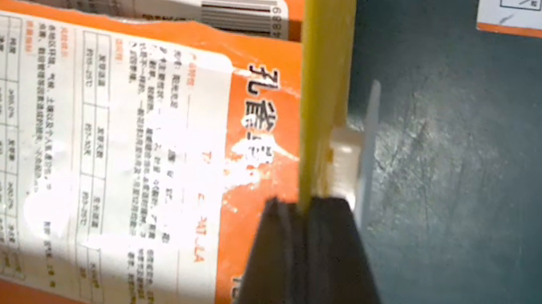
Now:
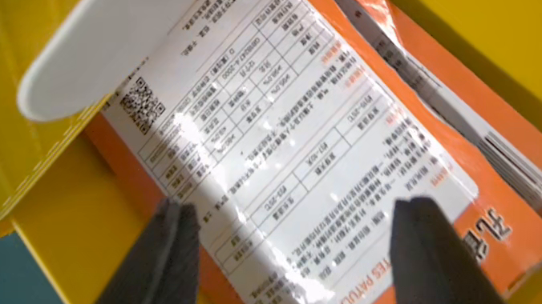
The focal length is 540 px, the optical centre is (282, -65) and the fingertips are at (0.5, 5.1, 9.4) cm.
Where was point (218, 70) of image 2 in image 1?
out of view
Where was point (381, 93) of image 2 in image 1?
[95, 38]
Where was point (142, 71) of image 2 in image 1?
out of view
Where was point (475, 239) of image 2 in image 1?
[258, 104]
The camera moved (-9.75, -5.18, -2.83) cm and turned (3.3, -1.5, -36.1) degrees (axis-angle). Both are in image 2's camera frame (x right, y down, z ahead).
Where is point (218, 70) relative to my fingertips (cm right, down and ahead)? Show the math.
Same point in image 1: out of view, so can't triangulate
Depth by eye ≈ 21.0 cm
Right of the camera ≈ -2.5 cm
Down from the camera ≈ 4.9 cm
From the fingertips = (right, down, depth) - fingertips = (-2.5, 4.9, 21.0) - (0.5, 5.1, 9.4) = (-3.0, -0.2, 11.6) cm
Is that point where the fingertips would close? no
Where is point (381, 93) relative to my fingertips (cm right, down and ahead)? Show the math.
Same point in image 1: (95, 38)
Lens distortion: small
With the camera's turn undone = (95, 38) rotated by (-3.3, 1.5, 36.1) degrees = (75, -59)
Parallax in x = 75 - 381 = -306 px
Pixels from centre = 75 - 282 = -207 px
Depth = (focal length · move right - pixels from centre · move ahead) / parallax = (540 · (-9.75) - (-207) · (-2.83)) / (-306) = (-5265 - 585.81) / (-306) = -5850.81 / (-306) = 19.1 cm
Right of the camera ≈ 3.5 cm
Down from the camera ≈ 5.2 cm
From the fingertips = (right, down, depth) - fingertips = (3.5, 5.2, 19.1) - (0.5, 5.1, 9.4) = (3.0, 0.1, 9.7) cm
Is that point where the fingertips would close? no
